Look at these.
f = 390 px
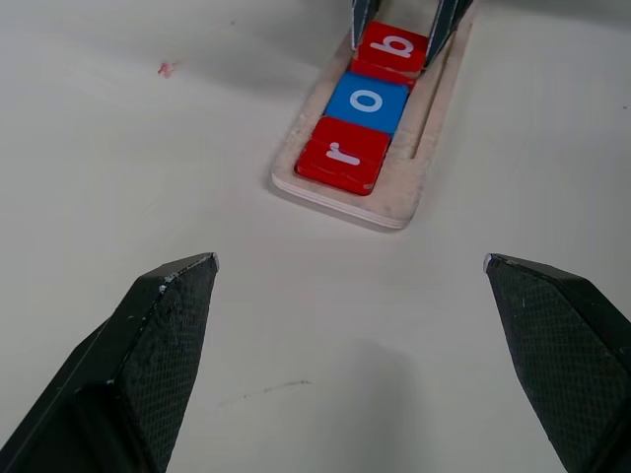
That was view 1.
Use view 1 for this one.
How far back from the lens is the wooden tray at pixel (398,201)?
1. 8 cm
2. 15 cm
2
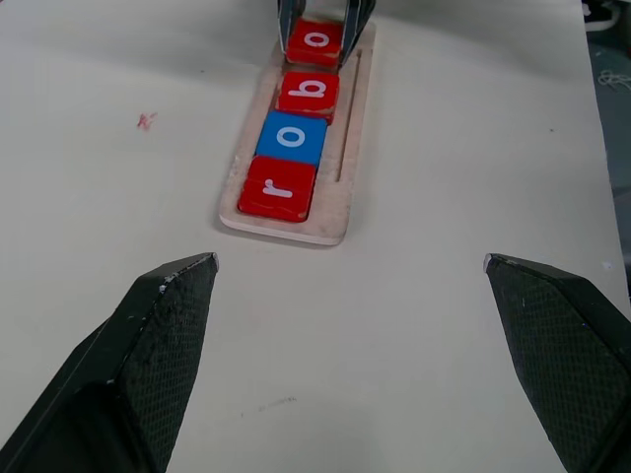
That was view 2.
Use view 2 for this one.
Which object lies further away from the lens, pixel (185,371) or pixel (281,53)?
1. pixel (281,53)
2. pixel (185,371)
1
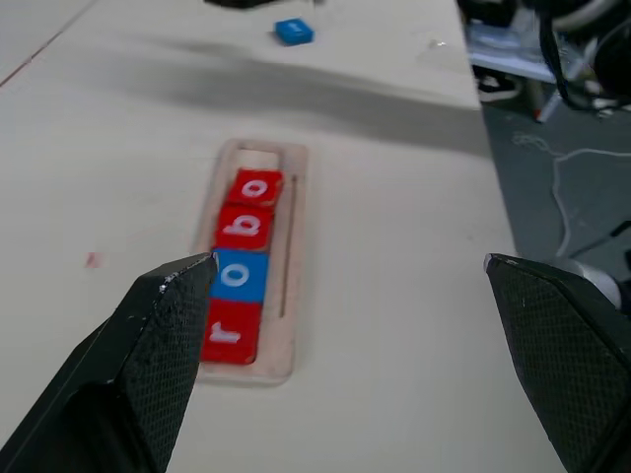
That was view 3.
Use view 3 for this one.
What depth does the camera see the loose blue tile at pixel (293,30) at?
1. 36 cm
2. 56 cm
1
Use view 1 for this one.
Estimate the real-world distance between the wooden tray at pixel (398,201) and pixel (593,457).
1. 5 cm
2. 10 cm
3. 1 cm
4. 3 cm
2
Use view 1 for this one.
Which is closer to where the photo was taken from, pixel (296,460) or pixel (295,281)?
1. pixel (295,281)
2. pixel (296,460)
2
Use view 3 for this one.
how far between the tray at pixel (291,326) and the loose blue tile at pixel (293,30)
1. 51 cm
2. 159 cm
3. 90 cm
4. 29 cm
4
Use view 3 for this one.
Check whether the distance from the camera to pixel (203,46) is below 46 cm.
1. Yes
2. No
1
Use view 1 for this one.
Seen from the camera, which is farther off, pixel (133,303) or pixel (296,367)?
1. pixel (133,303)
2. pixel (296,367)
2
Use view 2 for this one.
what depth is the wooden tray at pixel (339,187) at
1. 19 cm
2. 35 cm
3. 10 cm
1
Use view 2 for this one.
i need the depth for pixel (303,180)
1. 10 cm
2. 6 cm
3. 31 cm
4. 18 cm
4
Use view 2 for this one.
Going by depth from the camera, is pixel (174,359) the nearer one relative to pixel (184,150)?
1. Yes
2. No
1
